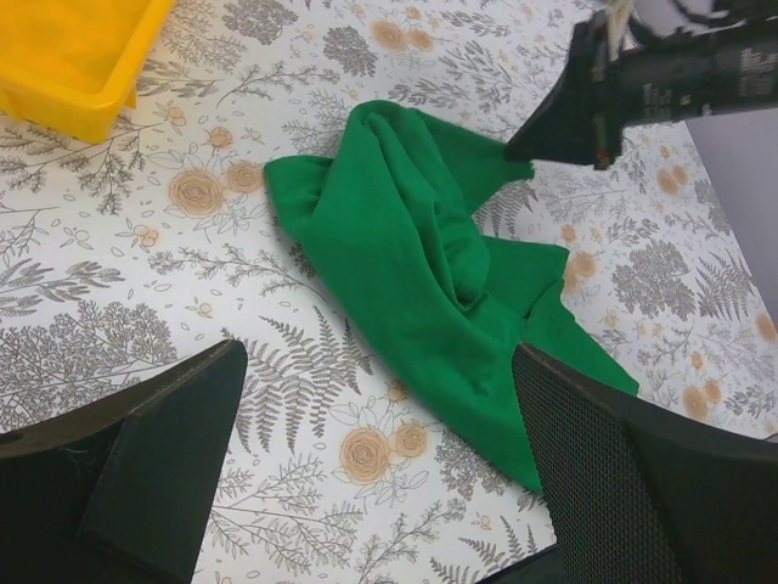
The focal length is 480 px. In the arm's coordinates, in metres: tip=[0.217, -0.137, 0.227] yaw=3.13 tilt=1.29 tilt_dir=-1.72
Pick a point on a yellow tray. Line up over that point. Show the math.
Yellow tray: at (71, 54)
Spot straight below the gripper: (243, 424)
Offset right in the image ≈ -0.158 m
Offset up in the image ≈ 0.260 m
Image right, in the arm's axes = (cos(yaw), sin(yaw)) = (cos(3.13), sin(3.13)) = (-1.000, 0.012)
Image up, in the arm's axes = (-sin(yaw), cos(yaw)) = (-0.012, -1.000)
Move = offset right × image right + offset up × image up = -0.158 × (-1.000, 0.012) + 0.260 × (-0.012, -1.000) = (0.155, -0.262) m
New position = tip + move = (0.217, -0.137) + (0.155, -0.262) = (0.372, -0.399) m
Distance to move = √(0.155² + (-0.262)²) = 0.304 m
Lined up already (within 0.02 m)? 0.304 ≥ 0.02, so no
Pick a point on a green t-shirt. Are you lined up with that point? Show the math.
Green t-shirt: at (444, 297)
Spot straight below the gripper: (243, 424)
Offset right in the image ≈ 0.120 m
Offset up in the image ≈ 0.089 m
Image right, in the arm's axes = (cos(yaw), sin(yaw)) = (cos(3.13), sin(3.13)) = (-1.000, 0.012)
Image up, in the arm's axes = (-sin(yaw), cos(yaw)) = (-0.012, -1.000)
Move = offset right × image right + offset up × image up = 0.120 × (-1.000, 0.012) + 0.089 × (-0.012, -1.000) = (-0.121, -0.088) m
New position = tip + move = (0.217, -0.137) + (-0.121, -0.088) = (0.096, -0.225) m
Distance to move = √((-0.121)² + (-0.088)²) = 0.150 m
Lined up (within 0.02 m)? 0.150 ≥ 0.02, so no
